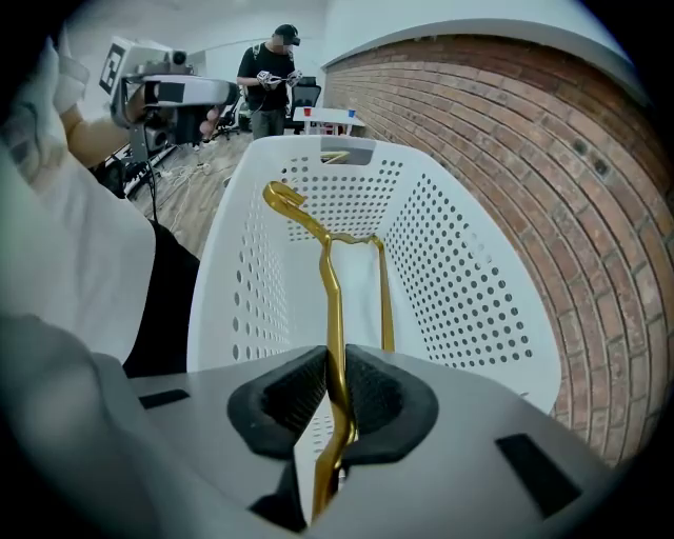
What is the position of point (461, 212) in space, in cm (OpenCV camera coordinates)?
(16.2, -6.9, 16.5)

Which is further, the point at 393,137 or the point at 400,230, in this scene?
the point at 393,137

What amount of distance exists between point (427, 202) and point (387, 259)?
0.154 metres

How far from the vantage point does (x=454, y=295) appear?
0.609 ft

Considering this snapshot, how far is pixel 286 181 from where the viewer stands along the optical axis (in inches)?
8.39

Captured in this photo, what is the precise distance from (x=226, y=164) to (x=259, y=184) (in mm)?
2722

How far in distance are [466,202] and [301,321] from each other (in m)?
0.295

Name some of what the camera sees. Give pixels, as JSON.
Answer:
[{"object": "gold metal wire hanger", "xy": [331, 274]}]

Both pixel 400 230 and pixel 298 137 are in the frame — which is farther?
pixel 400 230

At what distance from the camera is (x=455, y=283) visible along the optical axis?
18.4 cm

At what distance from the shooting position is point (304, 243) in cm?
32.9

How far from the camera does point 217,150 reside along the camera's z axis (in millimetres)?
2209

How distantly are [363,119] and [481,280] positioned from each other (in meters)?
1.652

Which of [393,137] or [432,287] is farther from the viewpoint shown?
[393,137]

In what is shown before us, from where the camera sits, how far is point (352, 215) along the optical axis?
29.3 centimetres

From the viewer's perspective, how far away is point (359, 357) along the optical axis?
0.086 m

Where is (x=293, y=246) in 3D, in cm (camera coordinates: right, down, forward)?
(-8.4, -4.1, 32.1)

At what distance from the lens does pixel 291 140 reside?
17.1 centimetres
